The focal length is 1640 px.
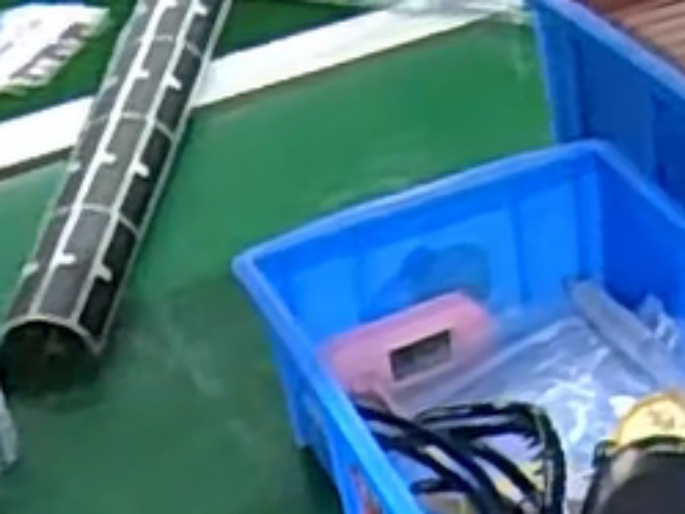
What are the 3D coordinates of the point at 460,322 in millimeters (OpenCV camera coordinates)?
(39, 22, 545)

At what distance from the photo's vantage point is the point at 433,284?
0.546 metres

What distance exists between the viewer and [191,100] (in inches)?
30.04

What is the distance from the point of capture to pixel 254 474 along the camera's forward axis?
542 mm

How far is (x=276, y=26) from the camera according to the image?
2.631 feet

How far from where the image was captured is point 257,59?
782 millimetres

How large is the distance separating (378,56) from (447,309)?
257mm

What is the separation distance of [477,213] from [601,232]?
46mm

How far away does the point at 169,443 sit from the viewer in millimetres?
568

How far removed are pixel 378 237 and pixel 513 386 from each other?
0.065m

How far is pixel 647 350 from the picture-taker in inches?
20.27

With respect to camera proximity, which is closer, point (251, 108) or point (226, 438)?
point (226, 438)

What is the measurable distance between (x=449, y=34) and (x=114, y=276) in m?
0.230

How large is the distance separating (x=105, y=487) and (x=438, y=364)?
0.121 m

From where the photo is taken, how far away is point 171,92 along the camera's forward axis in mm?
731

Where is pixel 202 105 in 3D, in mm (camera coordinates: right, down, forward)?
(-62, -68, 762)

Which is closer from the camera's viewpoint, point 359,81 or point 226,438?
point 226,438

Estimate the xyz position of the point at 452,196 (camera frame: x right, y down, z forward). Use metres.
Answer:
(0.036, -0.020, 0.538)

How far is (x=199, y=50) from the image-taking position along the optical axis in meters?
0.777

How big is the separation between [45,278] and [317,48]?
0.221m

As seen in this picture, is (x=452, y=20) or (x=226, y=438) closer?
(x=226, y=438)
